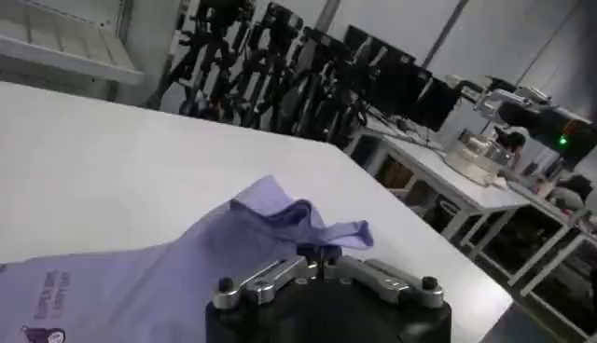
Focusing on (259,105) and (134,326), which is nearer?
(134,326)

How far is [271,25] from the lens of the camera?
3.945 feet

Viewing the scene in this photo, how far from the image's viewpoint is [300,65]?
5.089 feet

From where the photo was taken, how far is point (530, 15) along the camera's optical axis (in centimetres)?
296.1

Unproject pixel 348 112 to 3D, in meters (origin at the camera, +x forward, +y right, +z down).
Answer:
(1.589, 0.252, -0.325)

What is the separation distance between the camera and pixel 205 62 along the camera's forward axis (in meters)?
1.103

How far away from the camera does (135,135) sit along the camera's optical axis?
476 millimetres

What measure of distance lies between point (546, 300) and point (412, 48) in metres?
2.288

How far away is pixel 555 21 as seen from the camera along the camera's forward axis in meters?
3.257

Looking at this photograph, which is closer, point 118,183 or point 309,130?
point 118,183

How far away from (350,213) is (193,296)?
1.259 feet

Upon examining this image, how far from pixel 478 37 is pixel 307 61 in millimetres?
2113

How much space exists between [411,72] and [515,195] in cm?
105.0

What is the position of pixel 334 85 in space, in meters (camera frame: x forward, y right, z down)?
(1.463, 0.166, -0.428)

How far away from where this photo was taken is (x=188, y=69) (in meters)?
1.205

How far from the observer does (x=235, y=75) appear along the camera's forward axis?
3.898 feet

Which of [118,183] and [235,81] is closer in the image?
[118,183]
